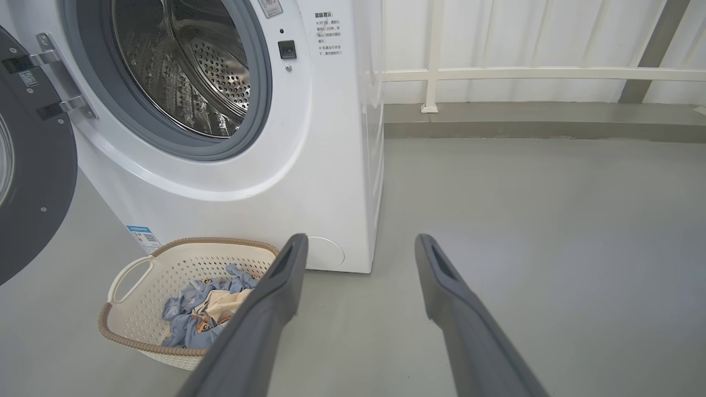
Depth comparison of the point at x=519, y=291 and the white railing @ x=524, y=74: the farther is the white railing @ x=524, y=74.
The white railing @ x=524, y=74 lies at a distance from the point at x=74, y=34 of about 123 centimetres.
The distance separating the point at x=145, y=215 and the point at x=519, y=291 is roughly 77 centimetres.
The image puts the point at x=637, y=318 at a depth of 47 centimetres.
